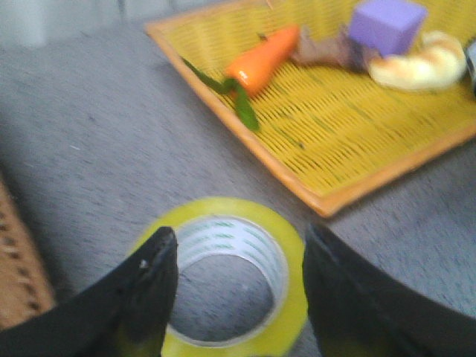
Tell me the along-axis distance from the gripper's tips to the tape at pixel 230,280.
~122 millimeters
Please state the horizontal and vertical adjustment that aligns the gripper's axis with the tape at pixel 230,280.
4 millimeters left, then 100 millimeters down
